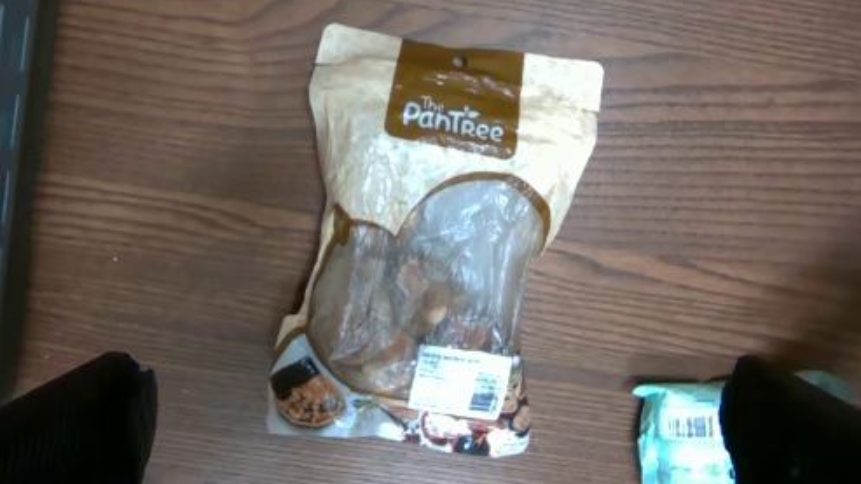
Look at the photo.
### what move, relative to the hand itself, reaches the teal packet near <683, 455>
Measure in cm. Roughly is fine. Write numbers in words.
Right: fifteen centimetres, down: twenty centimetres, forward: fifteen centimetres

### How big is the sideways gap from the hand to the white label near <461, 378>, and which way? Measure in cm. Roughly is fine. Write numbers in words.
Right: two centimetres

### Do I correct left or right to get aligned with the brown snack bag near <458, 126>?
Right

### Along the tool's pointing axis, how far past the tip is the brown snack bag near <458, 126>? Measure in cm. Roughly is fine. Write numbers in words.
Twenty-one centimetres

